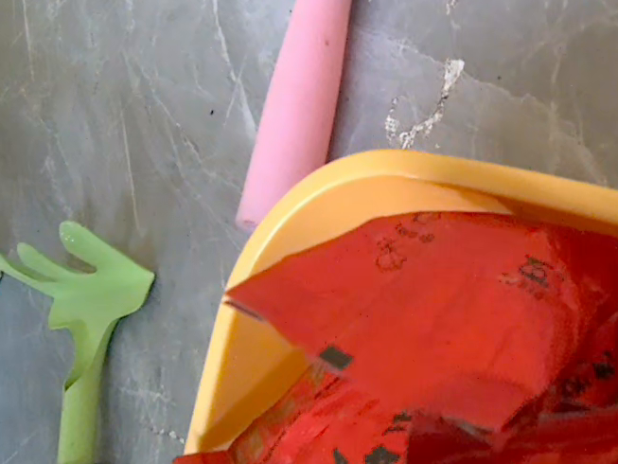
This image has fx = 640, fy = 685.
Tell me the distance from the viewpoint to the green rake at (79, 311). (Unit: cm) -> 33.8 centimetres, roughly.
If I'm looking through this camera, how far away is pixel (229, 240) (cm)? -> Approximately 27.9 centimetres.
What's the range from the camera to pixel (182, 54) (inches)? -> I'd say 12.4 inches.
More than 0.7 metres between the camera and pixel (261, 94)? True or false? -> False.
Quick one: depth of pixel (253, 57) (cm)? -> Its depth is about 28.1 centimetres.
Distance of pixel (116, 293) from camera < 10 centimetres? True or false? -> False.
